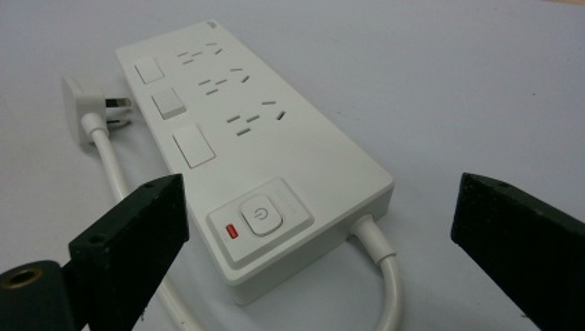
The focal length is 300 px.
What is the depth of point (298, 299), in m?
0.129
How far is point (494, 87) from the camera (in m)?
0.211
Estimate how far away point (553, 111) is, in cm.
19.3
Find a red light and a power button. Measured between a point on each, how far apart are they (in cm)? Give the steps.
Red light: at (232, 231), depth ≈ 12.1 cm
Power button: at (260, 215), depth ≈ 12.5 cm
Difference in the image plane ≈ 1.2 cm
Depth difference = 12.5 - 12.1 = 0.4 cm
Straight-line distance = sqrt(difference in the image plane^2 + depth difference^2) = sqrt(1.2^2 + 0.4^2) = 1.3 cm
